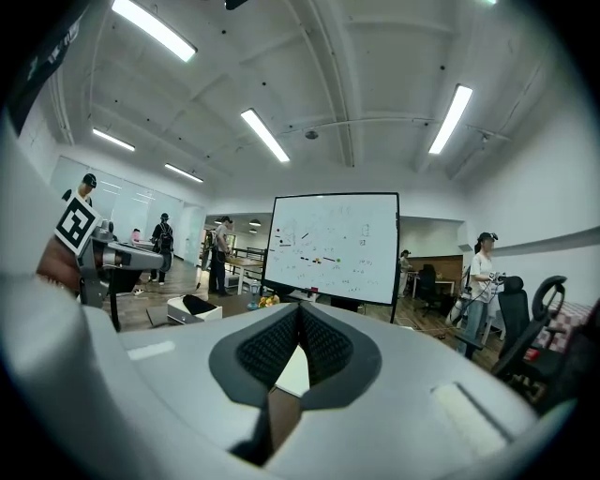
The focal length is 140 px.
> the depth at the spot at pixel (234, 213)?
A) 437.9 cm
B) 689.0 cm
A)
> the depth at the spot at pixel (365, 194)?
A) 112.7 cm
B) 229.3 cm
A)
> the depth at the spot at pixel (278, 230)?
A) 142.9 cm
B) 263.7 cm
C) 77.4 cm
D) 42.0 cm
A)
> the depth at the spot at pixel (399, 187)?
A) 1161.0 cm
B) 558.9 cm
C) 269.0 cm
C)
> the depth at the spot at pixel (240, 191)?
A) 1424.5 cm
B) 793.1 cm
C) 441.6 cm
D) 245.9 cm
C)
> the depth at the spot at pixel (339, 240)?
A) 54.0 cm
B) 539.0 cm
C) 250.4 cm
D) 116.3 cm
D)
